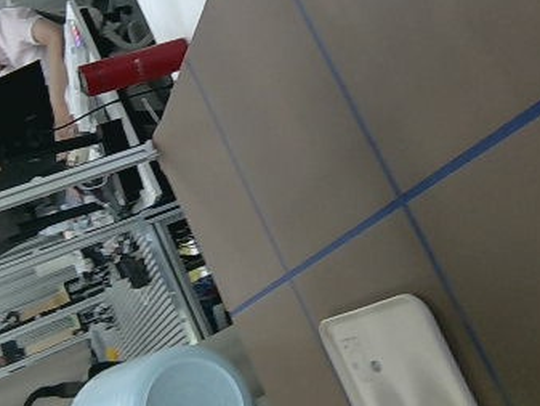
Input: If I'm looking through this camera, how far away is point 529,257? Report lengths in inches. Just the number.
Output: 25.3
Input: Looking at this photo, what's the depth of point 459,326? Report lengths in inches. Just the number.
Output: 30.8
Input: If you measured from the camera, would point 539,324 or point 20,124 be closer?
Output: point 539,324
